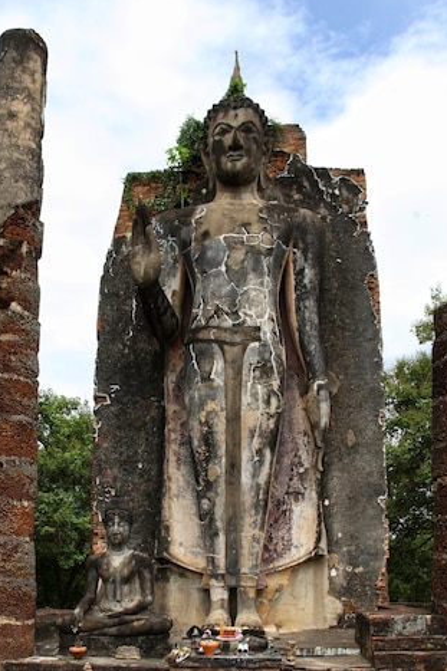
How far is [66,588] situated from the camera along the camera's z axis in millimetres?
16818

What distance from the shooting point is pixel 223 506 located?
306 inches

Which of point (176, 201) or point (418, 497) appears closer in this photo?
point (176, 201)

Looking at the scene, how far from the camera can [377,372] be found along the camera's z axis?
355 inches

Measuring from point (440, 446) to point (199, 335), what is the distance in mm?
2353

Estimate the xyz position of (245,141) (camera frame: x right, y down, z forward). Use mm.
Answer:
(204, -1836, 8616)

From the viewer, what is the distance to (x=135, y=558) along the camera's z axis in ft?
24.0

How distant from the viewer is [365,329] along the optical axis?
915 cm

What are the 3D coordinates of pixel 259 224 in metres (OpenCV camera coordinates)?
(0.34, -1.04, 8.56)

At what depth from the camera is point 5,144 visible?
7609 mm

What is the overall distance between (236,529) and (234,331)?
5.77ft

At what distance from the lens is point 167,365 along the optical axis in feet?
28.9

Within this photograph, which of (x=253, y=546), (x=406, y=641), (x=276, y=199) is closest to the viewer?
(x=406, y=641)

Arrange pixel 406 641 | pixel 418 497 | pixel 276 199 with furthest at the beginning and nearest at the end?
pixel 418 497, pixel 276 199, pixel 406 641

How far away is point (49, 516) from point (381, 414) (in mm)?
7186

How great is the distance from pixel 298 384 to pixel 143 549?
86.4 inches

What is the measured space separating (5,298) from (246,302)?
2186 mm

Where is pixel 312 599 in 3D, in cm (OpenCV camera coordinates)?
(83, 246, 827)

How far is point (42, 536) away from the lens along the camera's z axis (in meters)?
14.6

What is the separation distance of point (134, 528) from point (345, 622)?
2.20 meters

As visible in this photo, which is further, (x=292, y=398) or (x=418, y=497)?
(x=418, y=497)

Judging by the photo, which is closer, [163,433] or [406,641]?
[406,641]

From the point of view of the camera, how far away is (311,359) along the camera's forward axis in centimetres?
848
